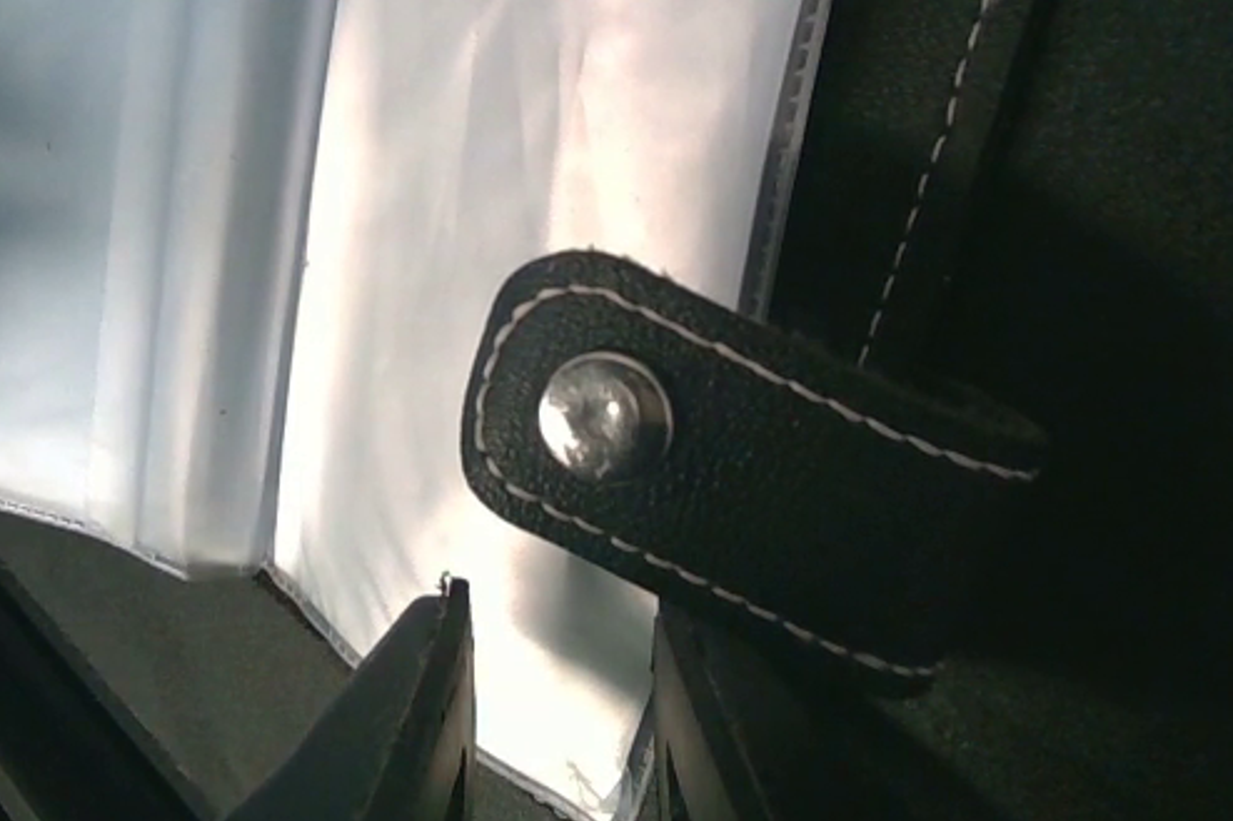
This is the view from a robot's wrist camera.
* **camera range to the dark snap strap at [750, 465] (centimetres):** 6.5
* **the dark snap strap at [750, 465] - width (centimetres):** 2.0
